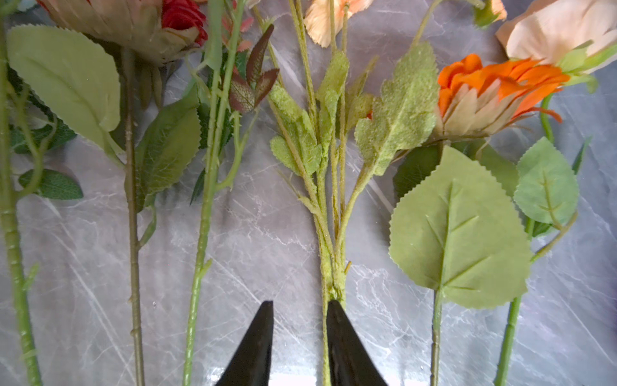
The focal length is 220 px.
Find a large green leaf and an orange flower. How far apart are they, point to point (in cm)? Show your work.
Large green leaf: pixel (459, 243), depth: about 12.6 cm
Orange flower: pixel (487, 97), depth: about 10.8 cm
Difference across the image: about 7.3 cm
Depth difference = 12.6 - 10.8 = 1.8 cm
Total distance = sqrt(difference across the image^2 + depth difference^2) = sqrt(7.3^2 + 1.8^2) = 7.5 cm
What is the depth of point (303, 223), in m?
0.17
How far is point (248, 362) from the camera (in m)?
0.06
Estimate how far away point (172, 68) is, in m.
0.17
